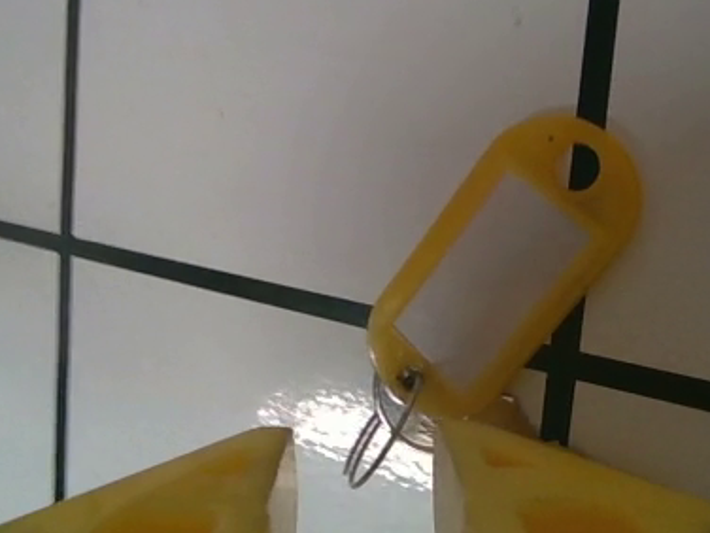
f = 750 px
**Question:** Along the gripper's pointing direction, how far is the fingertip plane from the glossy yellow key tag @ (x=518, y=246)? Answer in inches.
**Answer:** I'd say 0.8 in.

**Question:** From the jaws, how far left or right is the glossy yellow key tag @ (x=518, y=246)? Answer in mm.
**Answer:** I'd say 22 mm to the right.

